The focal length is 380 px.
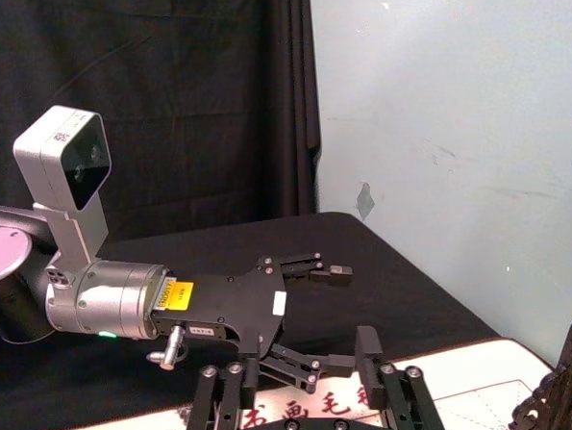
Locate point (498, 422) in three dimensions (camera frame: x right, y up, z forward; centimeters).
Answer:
(18.1, -17.7, 31.4)

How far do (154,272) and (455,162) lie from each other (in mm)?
378

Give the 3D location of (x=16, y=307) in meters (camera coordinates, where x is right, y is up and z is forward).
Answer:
(-0.206, -0.071, 0.289)

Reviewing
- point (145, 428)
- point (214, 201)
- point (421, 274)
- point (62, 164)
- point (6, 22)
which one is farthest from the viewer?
point (214, 201)

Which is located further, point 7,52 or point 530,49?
point 7,52

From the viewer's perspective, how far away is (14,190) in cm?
75.7

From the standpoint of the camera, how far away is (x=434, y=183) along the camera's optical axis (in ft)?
1.692

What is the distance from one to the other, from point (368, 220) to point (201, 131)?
444mm

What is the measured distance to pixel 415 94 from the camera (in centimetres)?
53.6

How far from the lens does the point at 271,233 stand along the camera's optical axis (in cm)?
70.6

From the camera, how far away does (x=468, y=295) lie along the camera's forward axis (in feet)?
1.530

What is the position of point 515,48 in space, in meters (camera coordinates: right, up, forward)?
(0.232, 0.168, 0.379)

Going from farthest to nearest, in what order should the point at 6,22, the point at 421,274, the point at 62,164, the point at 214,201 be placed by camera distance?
the point at 214,201 > the point at 6,22 > the point at 421,274 > the point at 62,164

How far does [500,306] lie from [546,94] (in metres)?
0.227

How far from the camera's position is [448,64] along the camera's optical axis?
1.539 ft

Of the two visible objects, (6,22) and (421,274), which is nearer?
(421,274)

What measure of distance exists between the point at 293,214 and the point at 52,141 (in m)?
0.749

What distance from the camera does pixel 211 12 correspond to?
32.04 inches

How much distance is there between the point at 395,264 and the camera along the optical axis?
57.1 centimetres

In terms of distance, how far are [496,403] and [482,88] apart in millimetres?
326

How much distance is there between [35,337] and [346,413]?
0.274m

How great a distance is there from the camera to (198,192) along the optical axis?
930 mm

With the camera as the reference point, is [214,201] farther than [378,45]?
Yes
